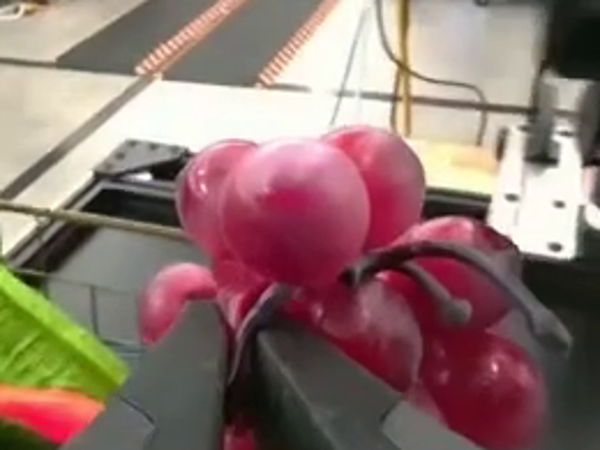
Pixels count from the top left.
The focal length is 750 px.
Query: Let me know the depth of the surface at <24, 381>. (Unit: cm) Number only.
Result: 28.6
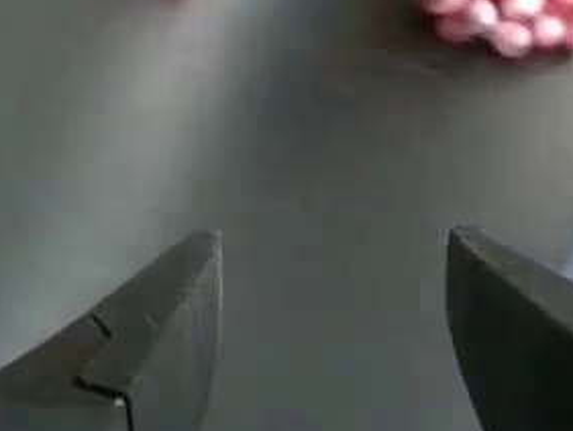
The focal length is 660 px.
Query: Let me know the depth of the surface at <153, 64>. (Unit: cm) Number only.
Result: 28.7
